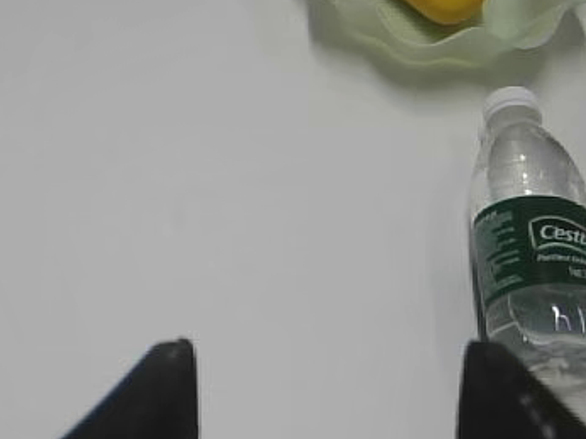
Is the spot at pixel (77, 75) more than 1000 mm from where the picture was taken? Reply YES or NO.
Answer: NO
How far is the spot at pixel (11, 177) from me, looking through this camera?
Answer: That's 460 mm.
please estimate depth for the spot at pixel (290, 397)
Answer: 384 mm from the camera.
